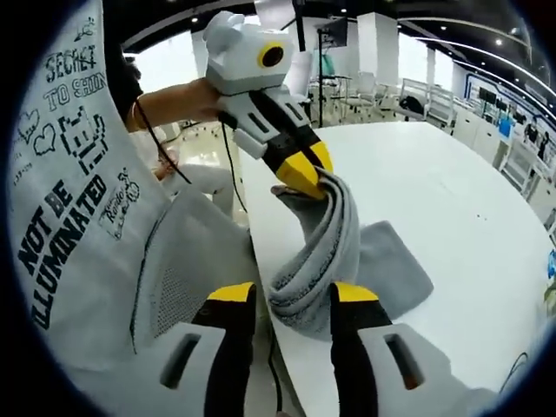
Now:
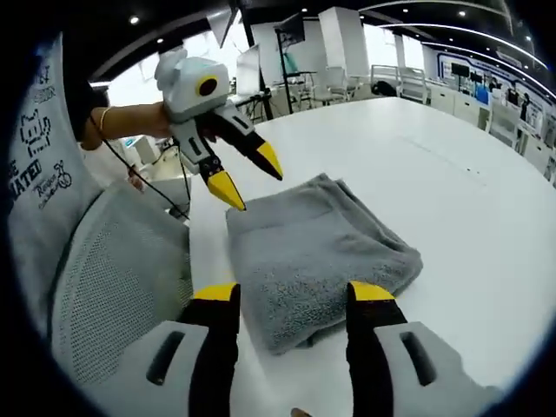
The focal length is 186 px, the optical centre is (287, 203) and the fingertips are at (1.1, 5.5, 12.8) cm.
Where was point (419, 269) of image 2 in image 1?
[429, 291]
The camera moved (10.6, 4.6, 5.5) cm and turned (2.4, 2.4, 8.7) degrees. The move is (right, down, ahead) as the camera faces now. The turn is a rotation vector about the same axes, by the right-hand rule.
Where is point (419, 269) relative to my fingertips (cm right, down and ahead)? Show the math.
Same point in image 1: (429, 291)
Lens distortion: too large to triangulate
Depth by eye ≈ 14.5 cm
Right of the camera ≈ 13.4 cm
Down from the camera ≈ 6.8 cm
From the fingertips = (right, down, depth) - fingertips = (13.4, 6.8, 14.5) - (1.1, 5.5, 12.8) = (12.3, 1.3, 1.7) cm
If I closed now, would that point be between the fingertips? no
